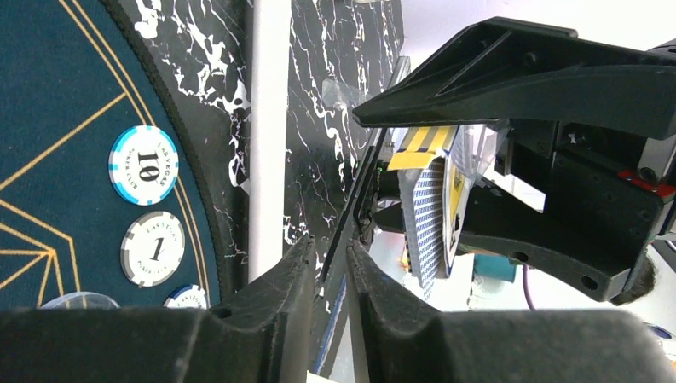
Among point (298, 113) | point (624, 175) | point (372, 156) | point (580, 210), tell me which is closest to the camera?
point (624, 175)

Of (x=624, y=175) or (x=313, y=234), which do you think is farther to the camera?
(x=313, y=234)

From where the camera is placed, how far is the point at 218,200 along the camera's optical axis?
0.251 metres

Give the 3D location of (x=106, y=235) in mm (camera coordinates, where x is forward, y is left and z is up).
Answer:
(169, 108, -20)

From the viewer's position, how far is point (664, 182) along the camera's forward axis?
0.148 m

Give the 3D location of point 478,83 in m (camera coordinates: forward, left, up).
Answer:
(0.167, -0.063, 0.049)

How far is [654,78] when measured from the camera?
0.380 ft

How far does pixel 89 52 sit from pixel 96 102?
2.1cm

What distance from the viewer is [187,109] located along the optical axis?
21.6 centimetres

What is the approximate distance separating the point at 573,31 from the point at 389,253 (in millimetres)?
664

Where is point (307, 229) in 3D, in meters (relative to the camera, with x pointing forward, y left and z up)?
(0.388, 0.032, -0.040)

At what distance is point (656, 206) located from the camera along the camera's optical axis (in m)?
0.146

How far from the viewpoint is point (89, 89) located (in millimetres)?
156

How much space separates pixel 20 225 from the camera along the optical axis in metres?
0.136

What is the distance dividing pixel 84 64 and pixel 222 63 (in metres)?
0.097

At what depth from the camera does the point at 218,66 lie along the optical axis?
0.237m

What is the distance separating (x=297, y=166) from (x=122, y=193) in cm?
19.5

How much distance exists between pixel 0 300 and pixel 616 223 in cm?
25.3

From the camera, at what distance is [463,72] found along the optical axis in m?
0.166

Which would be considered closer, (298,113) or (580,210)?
(580,210)

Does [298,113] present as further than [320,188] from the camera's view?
No

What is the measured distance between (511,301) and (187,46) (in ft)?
10.023

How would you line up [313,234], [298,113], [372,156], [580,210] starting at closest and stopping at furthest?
[580,210], [298,113], [313,234], [372,156]
